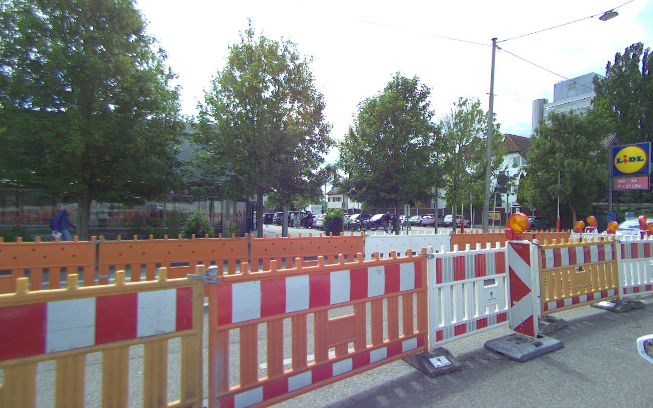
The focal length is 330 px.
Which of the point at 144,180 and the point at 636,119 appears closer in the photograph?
the point at 144,180

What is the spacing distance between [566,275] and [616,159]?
32.0 meters

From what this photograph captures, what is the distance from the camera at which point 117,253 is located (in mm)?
4922

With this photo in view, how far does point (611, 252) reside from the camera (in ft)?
18.4

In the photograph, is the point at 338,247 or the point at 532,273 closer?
the point at 532,273

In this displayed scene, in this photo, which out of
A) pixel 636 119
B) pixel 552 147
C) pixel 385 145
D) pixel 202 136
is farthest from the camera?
pixel 636 119

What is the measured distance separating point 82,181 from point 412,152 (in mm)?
14559

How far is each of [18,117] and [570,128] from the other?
36286mm

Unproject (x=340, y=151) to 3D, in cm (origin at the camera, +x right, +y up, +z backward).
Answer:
(59, 269, -1716)

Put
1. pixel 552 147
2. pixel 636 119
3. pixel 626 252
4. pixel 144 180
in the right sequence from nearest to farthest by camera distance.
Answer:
pixel 626 252, pixel 144 180, pixel 552 147, pixel 636 119

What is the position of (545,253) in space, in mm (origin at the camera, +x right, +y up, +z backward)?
(2963, -619, -4594)

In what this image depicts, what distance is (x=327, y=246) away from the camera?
6200mm

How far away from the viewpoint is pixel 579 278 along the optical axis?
5056 mm

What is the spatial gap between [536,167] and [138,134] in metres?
32.2

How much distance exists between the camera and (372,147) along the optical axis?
16810 mm

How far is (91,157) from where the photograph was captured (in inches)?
475

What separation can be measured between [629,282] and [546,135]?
31157 mm

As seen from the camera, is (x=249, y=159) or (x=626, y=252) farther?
(x=249, y=159)

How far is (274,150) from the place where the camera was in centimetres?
1346

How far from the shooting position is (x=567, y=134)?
29.5 m

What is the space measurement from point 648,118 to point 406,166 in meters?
62.8

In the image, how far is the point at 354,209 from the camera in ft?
217

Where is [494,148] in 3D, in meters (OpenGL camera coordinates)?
(9.24, 3.15, -18.76)
